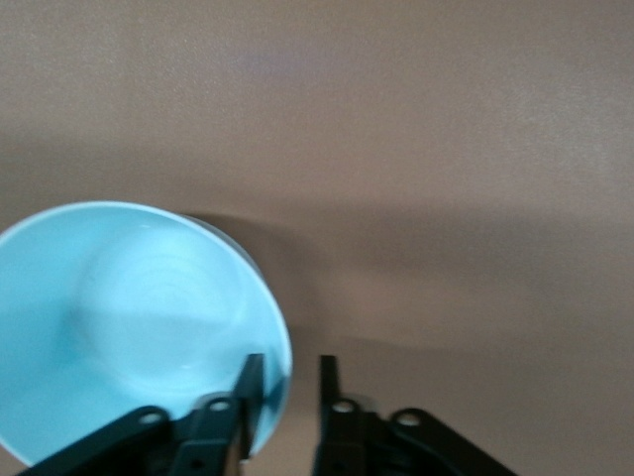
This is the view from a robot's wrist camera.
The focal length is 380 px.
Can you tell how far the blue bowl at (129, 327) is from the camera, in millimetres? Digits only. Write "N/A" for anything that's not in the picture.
181

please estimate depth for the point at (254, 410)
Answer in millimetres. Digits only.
138

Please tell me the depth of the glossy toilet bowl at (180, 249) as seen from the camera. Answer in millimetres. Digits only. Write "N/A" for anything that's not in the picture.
N/A

